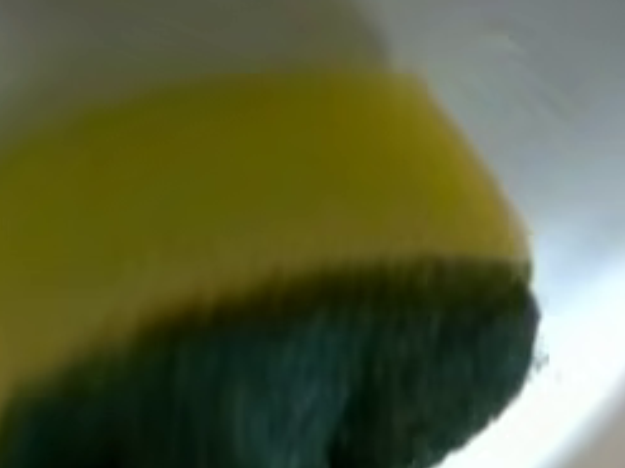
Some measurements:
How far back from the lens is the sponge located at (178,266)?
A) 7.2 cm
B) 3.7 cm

A

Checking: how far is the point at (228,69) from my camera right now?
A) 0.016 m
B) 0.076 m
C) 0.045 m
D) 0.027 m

B

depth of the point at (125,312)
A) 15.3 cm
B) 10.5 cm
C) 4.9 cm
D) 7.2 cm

D

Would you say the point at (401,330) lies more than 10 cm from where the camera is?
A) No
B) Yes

A

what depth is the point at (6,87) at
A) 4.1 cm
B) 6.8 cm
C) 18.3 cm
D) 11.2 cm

B

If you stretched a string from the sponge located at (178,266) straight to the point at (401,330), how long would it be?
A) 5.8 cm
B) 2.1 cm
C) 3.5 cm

B

